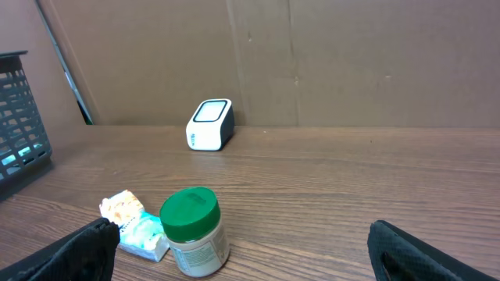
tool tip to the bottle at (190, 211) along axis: 14.6 centimeters
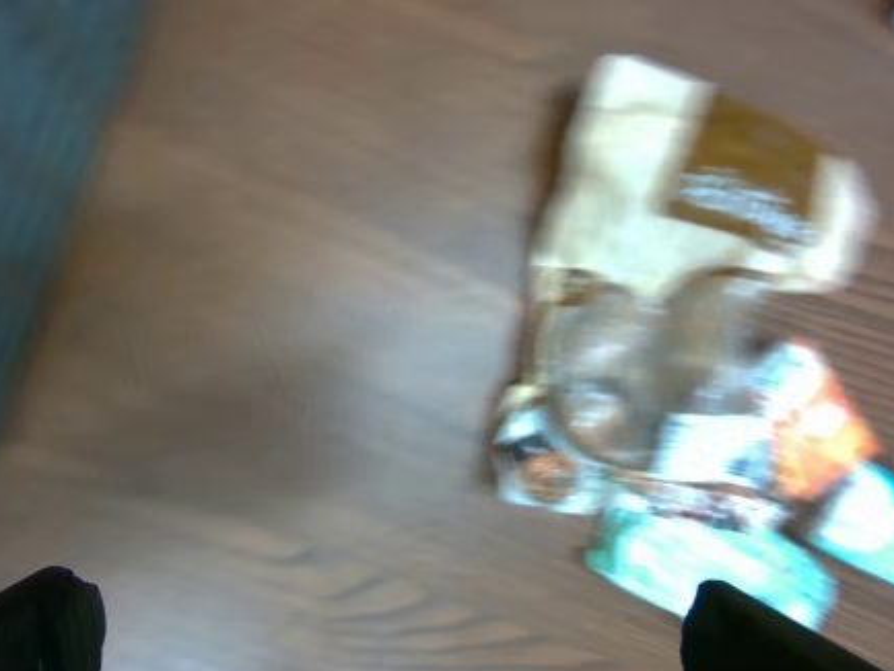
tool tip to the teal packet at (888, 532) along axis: 20.6 centimeters
